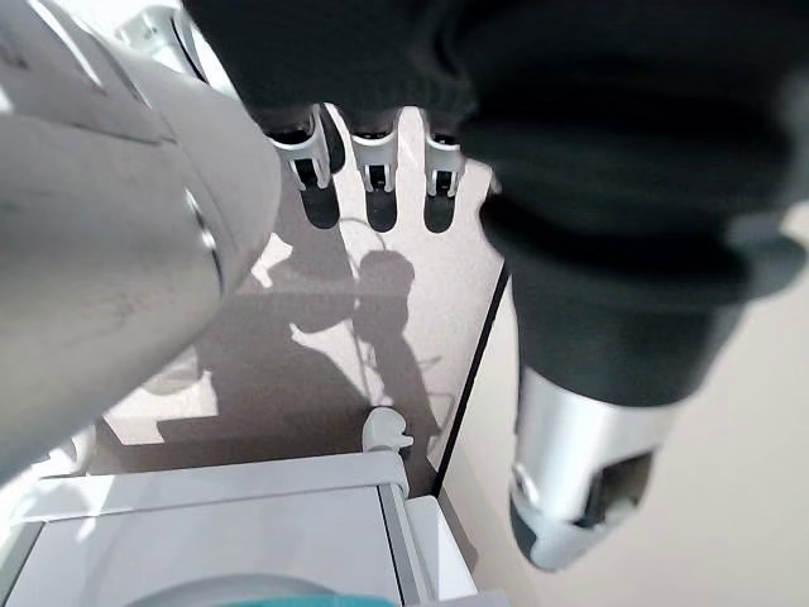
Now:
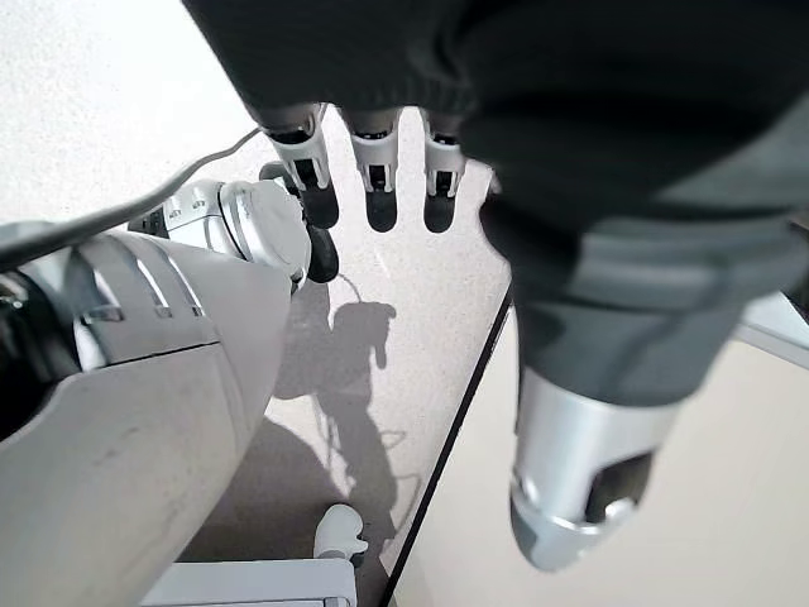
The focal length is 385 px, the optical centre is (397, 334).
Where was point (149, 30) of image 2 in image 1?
out of view
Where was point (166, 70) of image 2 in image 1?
out of view
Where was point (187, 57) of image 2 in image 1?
out of view
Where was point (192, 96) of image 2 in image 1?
out of view
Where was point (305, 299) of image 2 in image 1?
hidden
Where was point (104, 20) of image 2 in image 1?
out of view
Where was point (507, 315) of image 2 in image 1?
hidden
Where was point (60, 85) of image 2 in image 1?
out of view
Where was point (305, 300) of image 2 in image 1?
hidden
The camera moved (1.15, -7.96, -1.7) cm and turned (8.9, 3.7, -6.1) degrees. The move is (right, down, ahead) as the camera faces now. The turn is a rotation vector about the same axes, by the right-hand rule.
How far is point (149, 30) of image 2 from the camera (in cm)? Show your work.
Match in image 1: out of view, so can't triangulate
Depth by eye ≈ 51.9 cm
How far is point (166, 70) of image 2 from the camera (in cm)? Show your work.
Match in image 1: out of view, so can't triangulate
Depth by eye ≈ 53.6 cm
